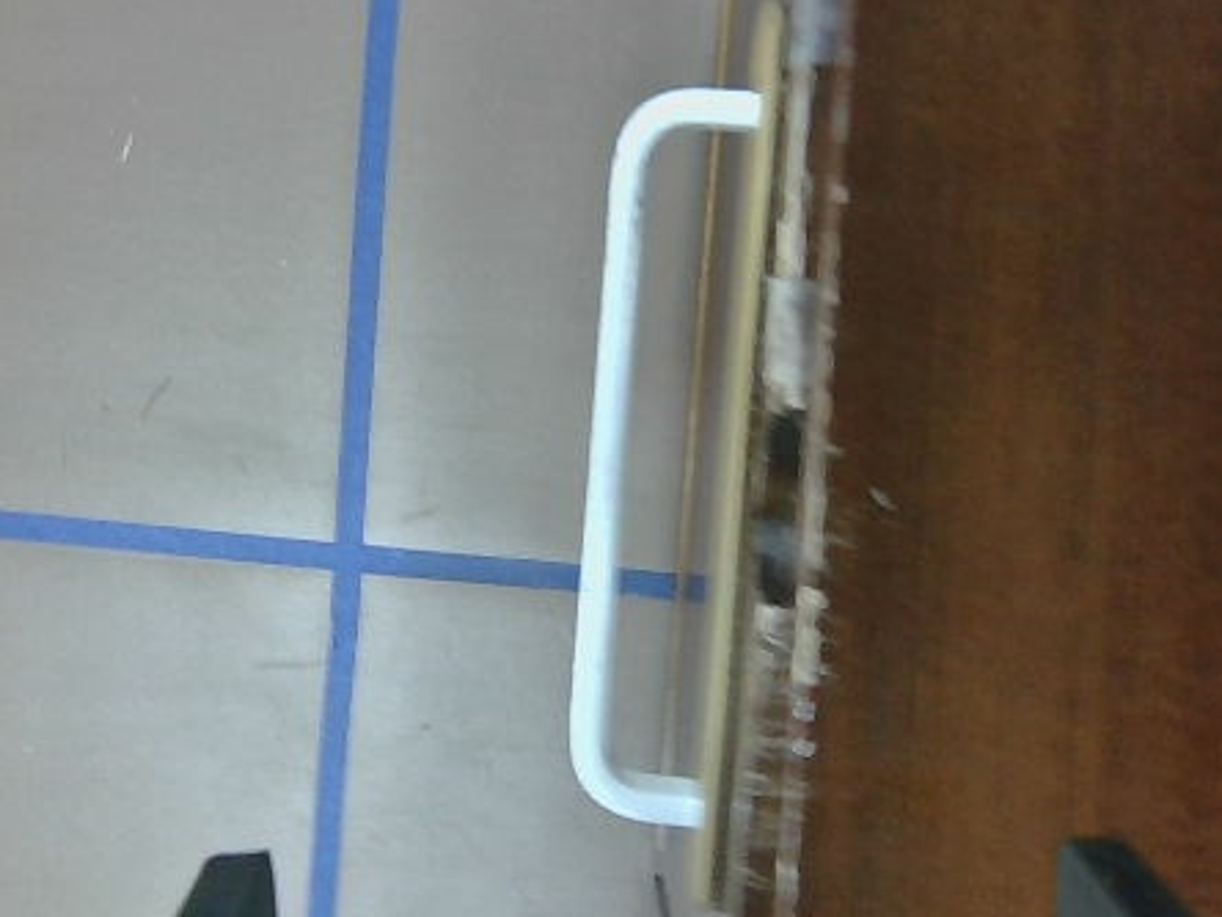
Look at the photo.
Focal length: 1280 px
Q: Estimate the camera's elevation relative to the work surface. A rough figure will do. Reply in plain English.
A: The lens's height over the work surface is 44 cm.
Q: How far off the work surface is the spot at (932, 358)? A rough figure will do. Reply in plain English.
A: The spot at (932, 358) is 21 cm above the work surface.
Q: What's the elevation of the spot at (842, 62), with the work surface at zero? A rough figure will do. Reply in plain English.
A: Relative to the work surface, the height of the spot at (842, 62) is 21 cm.
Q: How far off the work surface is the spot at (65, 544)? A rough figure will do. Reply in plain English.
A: Relative to the work surface, the height of the spot at (65, 544) is 0 cm.
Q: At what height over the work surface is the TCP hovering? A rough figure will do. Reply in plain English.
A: The tool tip's height over the work surface is 29 cm.
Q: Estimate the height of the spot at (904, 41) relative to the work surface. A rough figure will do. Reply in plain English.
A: Measured up from the work surface, the spot at (904, 41) is at 21 cm.
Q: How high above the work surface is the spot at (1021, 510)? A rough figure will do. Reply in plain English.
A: Relative to the work surface, the height of the spot at (1021, 510) is 21 cm.
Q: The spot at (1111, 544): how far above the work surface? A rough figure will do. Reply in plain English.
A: The spot at (1111, 544) is 21 cm above the work surface.
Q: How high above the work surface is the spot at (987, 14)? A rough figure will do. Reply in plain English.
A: Relative to the work surface, the height of the spot at (987, 14) is 21 cm.
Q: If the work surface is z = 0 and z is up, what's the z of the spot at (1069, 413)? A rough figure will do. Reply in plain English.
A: Measured up from the work surface, the spot at (1069, 413) is at 21 cm.
